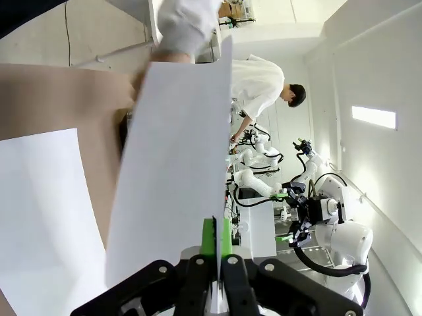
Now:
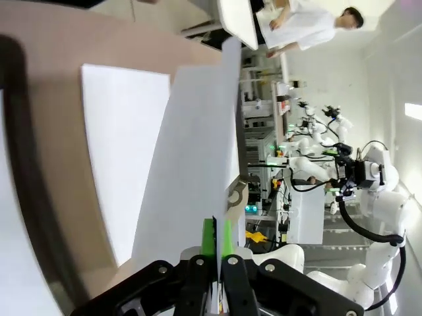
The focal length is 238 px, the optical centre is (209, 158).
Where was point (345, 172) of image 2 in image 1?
[298, 214]
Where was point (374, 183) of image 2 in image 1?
[331, 218]
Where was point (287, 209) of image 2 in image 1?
[236, 223]
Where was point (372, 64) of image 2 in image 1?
[315, 69]
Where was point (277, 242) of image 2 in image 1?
hidden
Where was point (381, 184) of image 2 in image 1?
[340, 222]
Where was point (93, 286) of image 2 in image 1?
out of view
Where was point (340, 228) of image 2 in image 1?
hidden
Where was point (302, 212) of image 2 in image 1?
[252, 227]
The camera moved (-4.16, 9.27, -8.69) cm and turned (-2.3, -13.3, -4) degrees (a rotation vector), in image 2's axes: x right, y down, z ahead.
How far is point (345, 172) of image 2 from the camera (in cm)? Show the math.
In image 1: (298, 214)
Lens distortion: too large to triangulate
Estimated depth ≈ 55.1 cm
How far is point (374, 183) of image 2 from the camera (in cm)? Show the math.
In image 1: (331, 218)
Lens distortion: too large to triangulate
Estimated depth ≈ 53.8 cm
